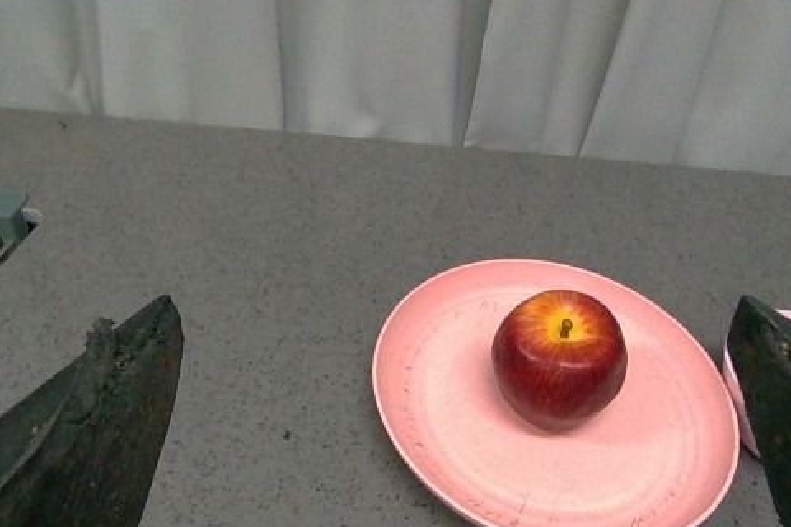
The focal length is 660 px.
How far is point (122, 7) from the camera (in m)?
0.677
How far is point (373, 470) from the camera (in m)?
0.391
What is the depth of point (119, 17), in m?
0.683
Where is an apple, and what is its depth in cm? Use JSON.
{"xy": [559, 351], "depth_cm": 37.9}
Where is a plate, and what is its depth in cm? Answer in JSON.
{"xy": [622, 485], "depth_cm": 38.5}
